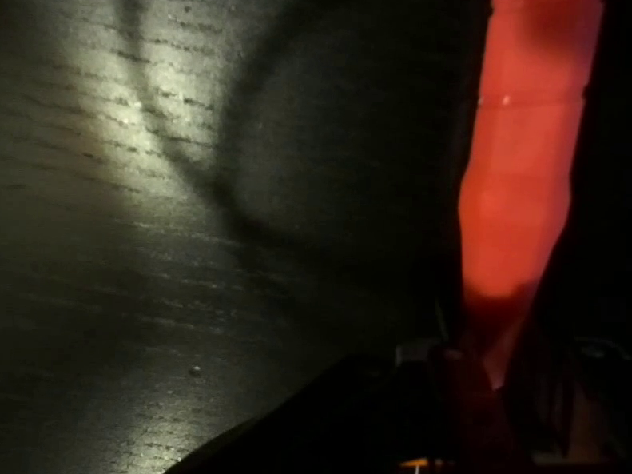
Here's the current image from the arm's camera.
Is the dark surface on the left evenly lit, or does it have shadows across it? Unevenly lit, with shadows across it
What's the as-the-crow-flies distance from the spot at pixel (528, 148) to point (71, 338)? Reply in plain English. About 151 millimetres apart.
How far do you reckon point (294, 91) is from point (212, 101)? Reply in plain English. Just about 23 millimetres.
What is the Euclidean distance between point (124, 301) and point (244, 368)? Reply in plain English. The distance is about 43 millimetres.
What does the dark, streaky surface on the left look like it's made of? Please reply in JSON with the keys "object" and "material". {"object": "dark surface with grain-like streaks", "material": "wood or wood-look laminate"}
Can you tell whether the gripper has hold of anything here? Too dark to tell for sure
For point (71, 338) and the spot at pixel (528, 148), which is farther from the camera? Reply in plain English. Point (71, 338) is more distant.
